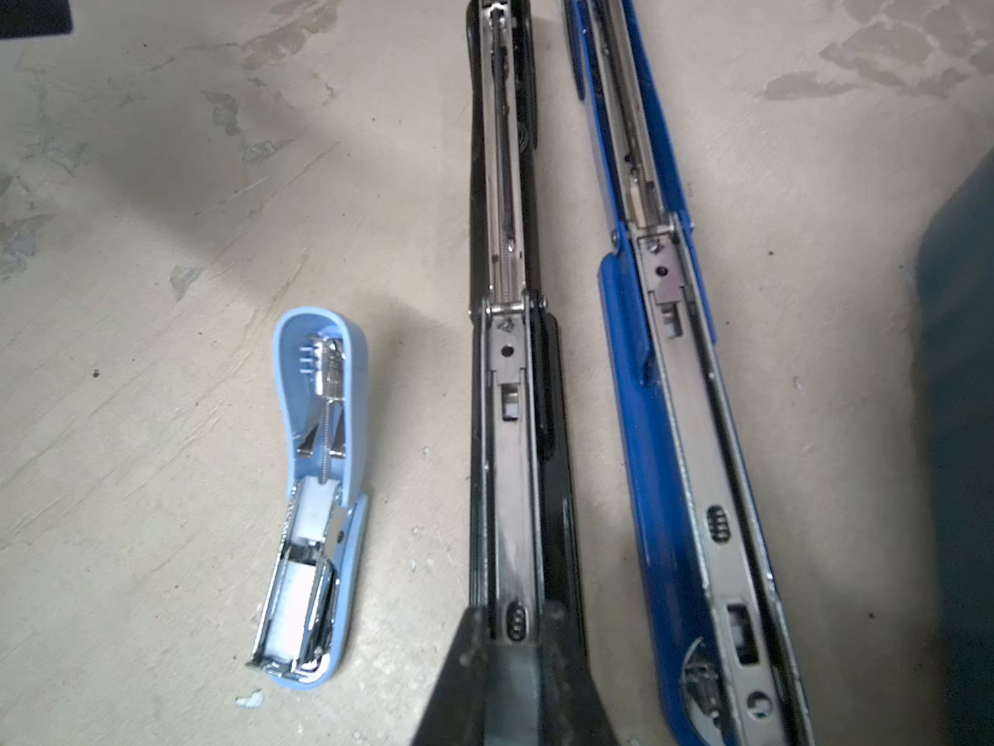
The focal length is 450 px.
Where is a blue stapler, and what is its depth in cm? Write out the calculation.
Position in the image: (320, 343)
Edge pixels: (299, 688), (329, 310)
Size in the image = √((329 − 299)² + (688 − 310)²) = 379 px
Real size ≈ 11.0 cm
Distance = focal length × real size / size in the image = 450 × 11.0 / 379 = 13.1 cm
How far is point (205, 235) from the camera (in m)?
0.212
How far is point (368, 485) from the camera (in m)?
0.162
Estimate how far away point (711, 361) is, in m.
0.125
